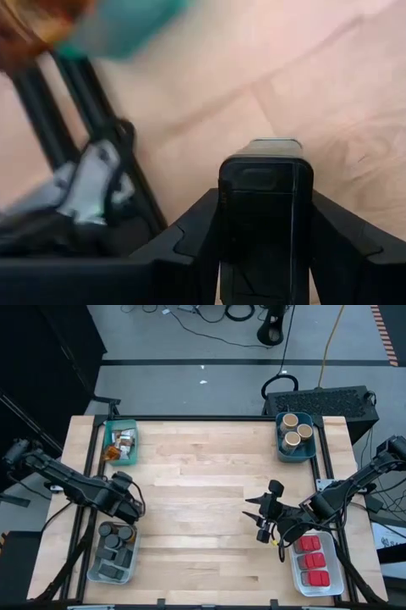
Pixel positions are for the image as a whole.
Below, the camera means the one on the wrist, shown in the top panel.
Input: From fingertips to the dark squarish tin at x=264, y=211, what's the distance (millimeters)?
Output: That's about 22 millimeters.
